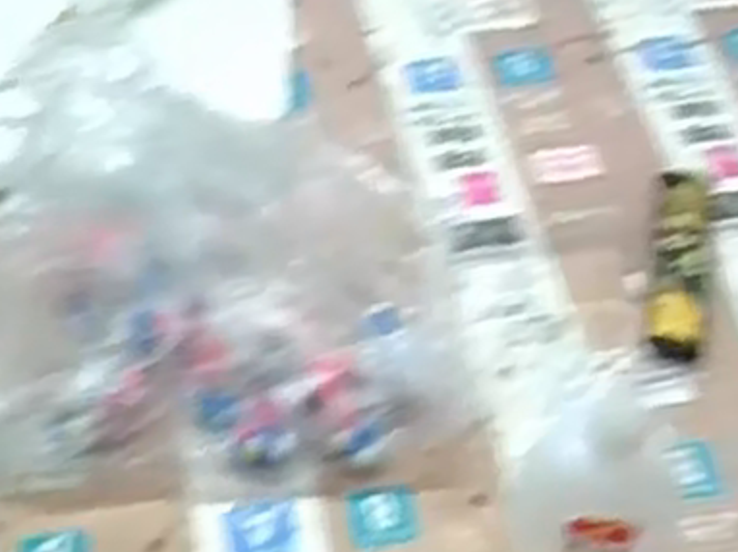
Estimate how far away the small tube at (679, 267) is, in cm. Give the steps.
Opposite edges: (687, 171), (674, 364)
Real span ≈ 6.7 cm
Apparent span = √((687 − 674)² + (364 − 171)²) = 193 px
Focal length ≈ 1450 px
Distance = focal length × real span ÷ apparent span = 1450 × 6.7 ÷ 193 = 50.3 cm
